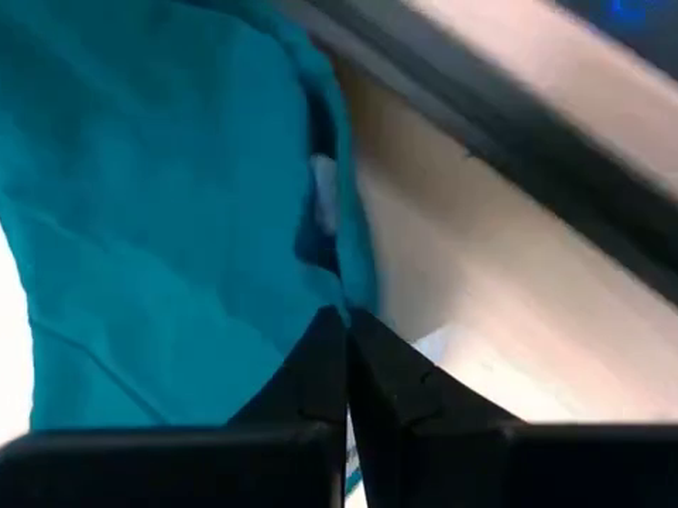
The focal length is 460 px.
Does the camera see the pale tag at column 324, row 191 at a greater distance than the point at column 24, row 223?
Nope
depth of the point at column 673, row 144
12.2cm
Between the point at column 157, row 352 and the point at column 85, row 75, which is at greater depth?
The point at column 157, row 352
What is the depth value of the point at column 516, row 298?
15.6cm
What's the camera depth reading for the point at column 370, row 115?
15.4cm
